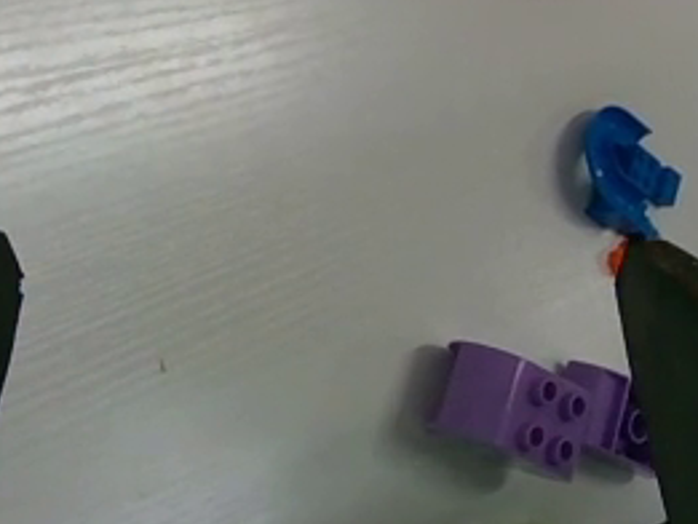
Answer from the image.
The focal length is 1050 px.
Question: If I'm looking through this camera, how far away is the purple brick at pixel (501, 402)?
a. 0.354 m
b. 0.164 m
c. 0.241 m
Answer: a.

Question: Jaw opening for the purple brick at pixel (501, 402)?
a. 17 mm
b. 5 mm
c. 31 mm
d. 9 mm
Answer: c.

